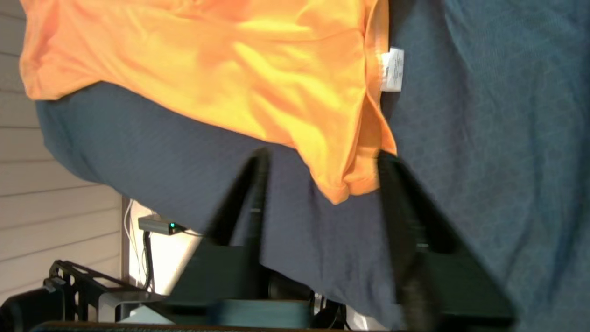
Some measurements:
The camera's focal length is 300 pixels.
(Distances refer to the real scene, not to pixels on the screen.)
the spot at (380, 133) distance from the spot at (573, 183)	10.6 centimetres.
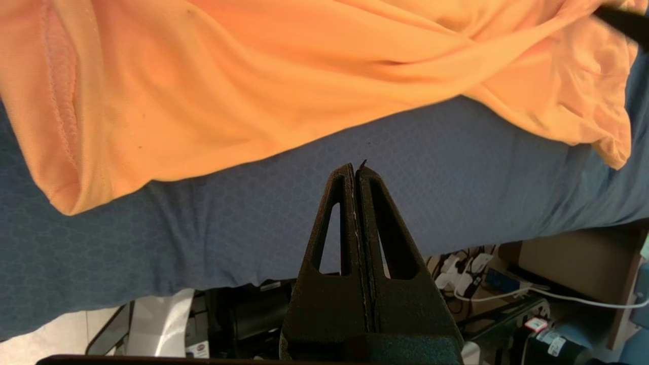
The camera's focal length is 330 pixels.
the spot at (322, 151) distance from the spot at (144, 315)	45.8 centimetres.
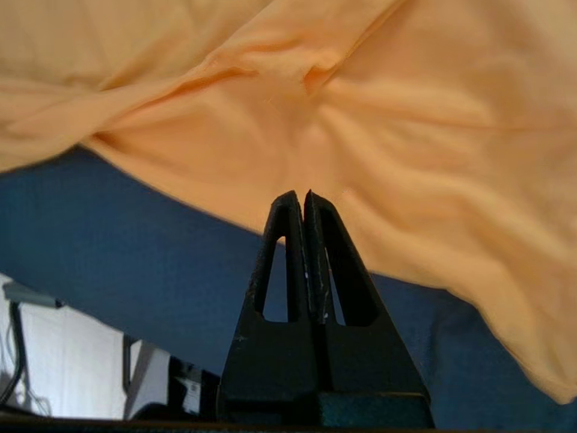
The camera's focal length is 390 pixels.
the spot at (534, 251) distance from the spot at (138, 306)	27.0 centimetres.
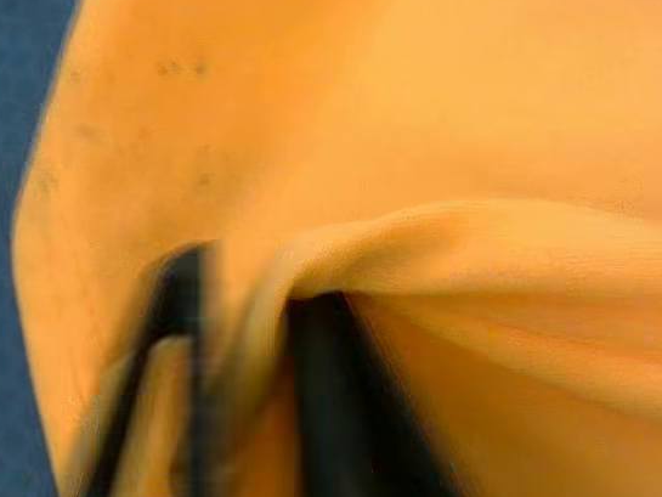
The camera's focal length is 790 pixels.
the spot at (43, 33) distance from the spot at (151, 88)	4.4 centimetres.
